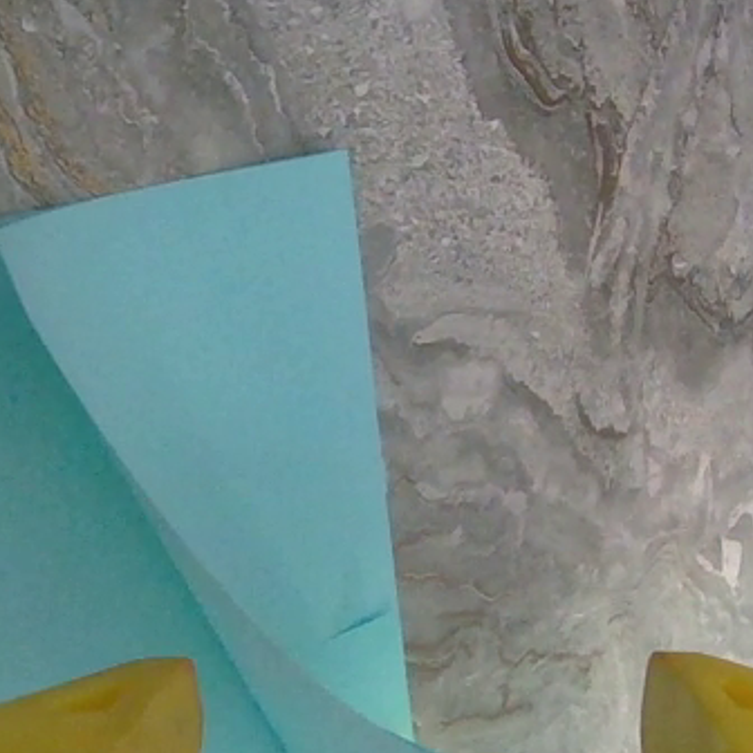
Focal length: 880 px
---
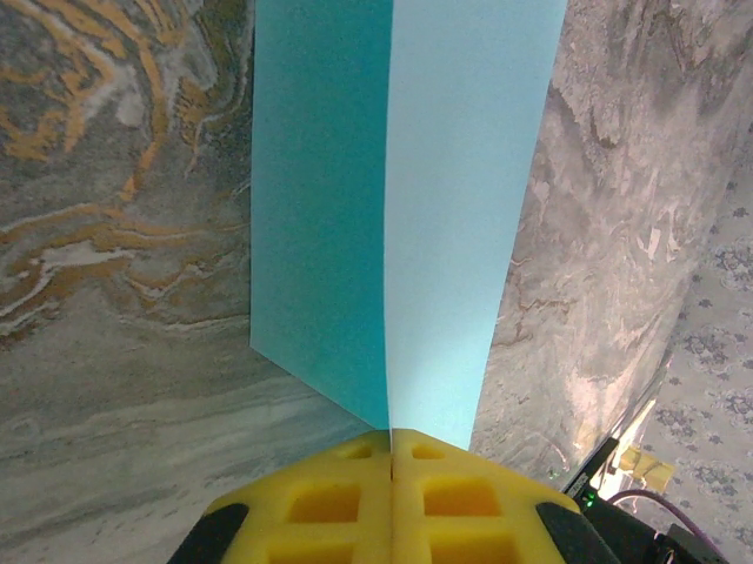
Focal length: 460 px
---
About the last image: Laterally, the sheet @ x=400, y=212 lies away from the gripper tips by 0.002 m right.
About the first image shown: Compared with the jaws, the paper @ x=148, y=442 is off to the left.
